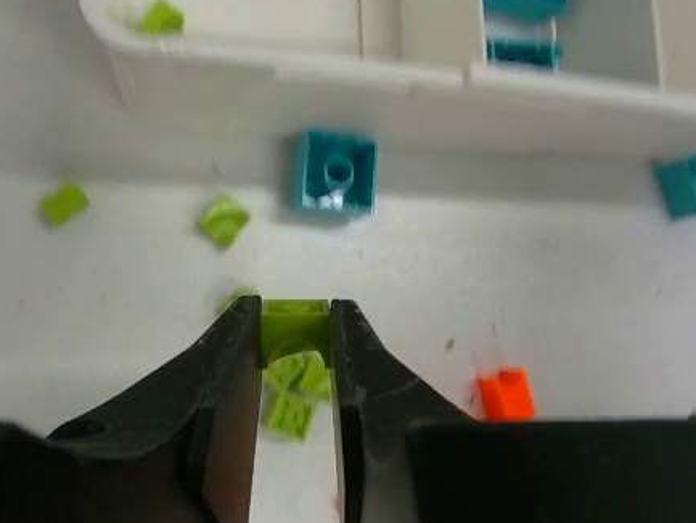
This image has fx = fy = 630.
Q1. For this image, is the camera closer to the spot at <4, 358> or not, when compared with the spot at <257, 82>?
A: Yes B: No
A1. B

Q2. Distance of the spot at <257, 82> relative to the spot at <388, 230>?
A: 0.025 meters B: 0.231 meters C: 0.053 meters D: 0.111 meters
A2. D

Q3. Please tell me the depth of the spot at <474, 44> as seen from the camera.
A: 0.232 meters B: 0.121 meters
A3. A

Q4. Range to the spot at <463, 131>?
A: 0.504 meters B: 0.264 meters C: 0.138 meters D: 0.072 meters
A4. B

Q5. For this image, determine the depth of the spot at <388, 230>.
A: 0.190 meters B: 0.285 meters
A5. B

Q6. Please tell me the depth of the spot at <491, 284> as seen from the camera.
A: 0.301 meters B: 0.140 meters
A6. A

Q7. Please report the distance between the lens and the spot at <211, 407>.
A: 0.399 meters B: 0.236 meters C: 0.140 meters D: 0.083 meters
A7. D

